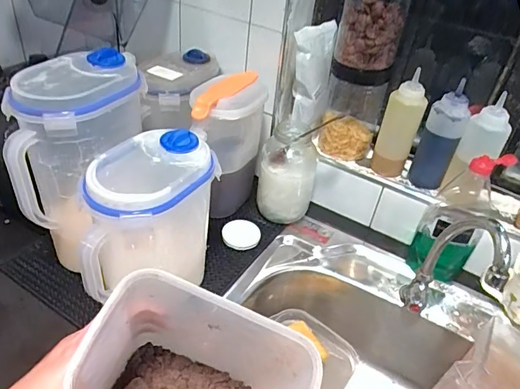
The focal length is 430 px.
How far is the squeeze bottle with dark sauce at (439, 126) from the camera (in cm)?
70.6
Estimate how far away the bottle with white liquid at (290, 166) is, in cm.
76.5
